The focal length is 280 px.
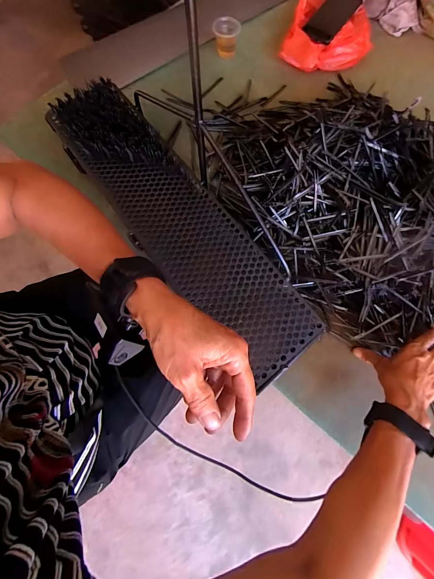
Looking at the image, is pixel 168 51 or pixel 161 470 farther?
pixel 161 470

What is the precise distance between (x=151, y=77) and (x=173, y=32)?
167 mm

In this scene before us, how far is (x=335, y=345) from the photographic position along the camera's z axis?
1.582 ft

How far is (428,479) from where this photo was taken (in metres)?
0.43

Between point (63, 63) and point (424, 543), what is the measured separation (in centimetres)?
155.2

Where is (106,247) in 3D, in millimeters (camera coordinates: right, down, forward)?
(-100, -42, 263)

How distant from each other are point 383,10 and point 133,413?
3.439 ft

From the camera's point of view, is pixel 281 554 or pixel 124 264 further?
pixel 281 554

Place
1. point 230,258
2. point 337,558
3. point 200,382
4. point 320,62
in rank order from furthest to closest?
1. point 320,62
2. point 230,258
3. point 337,558
4. point 200,382

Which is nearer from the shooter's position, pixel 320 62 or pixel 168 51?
pixel 320 62

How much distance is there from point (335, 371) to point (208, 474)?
689mm

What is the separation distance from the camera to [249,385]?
0.816 feet

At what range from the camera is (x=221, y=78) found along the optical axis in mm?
601

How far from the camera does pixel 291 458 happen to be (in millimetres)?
998

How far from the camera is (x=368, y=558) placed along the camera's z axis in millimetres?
266

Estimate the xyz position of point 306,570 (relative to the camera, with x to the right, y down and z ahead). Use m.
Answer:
(0.078, 0.232, 0.271)

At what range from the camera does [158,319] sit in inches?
9.06

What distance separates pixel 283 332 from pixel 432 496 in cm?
31.7

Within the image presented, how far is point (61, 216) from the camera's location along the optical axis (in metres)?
0.27

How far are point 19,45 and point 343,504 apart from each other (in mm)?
2171

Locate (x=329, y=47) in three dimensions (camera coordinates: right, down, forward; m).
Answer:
(0.261, -0.559, 0.564)

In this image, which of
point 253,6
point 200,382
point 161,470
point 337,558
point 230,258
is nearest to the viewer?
point 200,382

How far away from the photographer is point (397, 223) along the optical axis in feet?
1.35
